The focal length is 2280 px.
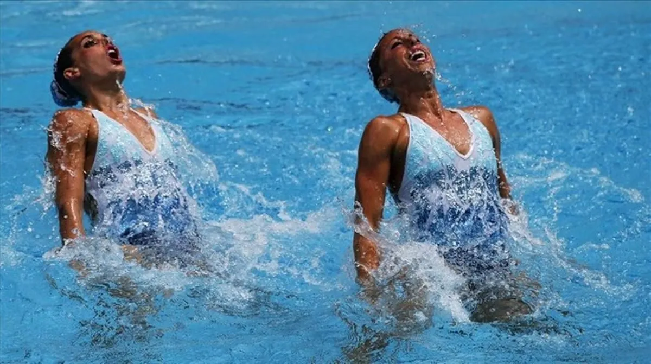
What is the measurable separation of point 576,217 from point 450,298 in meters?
3.68

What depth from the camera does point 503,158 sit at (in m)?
13.4

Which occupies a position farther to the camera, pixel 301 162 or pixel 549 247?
pixel 301 162

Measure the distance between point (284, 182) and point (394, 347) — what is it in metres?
5.07

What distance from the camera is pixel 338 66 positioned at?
16922 millimetres

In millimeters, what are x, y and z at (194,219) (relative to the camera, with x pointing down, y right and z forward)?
(161, -555, 9648)

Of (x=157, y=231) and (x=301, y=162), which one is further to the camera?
(x=301, y=162)

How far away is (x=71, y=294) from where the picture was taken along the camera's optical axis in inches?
356

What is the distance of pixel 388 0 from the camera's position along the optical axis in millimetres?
20078

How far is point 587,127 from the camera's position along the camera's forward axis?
14187mm

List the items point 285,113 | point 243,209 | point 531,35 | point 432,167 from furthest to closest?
point 531,35 > point 285,113 > point 243,209 > point 432,167

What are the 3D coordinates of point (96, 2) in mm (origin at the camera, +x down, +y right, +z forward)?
(-1618, -2065, 20516)

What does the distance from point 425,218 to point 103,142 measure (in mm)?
1458

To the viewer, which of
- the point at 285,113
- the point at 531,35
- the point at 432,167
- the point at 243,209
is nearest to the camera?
the point at 432,167

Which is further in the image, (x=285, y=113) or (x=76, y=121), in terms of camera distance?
(x=285, y=113)

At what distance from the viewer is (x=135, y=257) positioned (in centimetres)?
898

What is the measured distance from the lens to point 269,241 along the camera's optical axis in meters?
11.0

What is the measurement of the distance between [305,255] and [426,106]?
2.37m

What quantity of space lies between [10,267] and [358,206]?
9.22 feet

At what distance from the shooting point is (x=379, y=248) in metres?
8.41

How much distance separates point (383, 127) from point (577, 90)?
7.08m

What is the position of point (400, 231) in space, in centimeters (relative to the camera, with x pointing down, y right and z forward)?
(19, 28, 857)

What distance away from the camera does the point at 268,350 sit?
8680 mm
